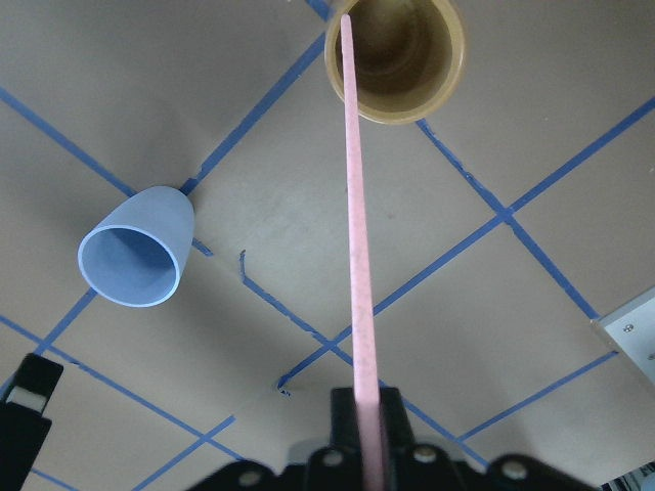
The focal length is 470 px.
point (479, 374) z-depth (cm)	58
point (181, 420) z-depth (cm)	62
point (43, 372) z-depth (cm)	25
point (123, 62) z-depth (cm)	39
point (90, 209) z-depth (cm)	46
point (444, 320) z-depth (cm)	54
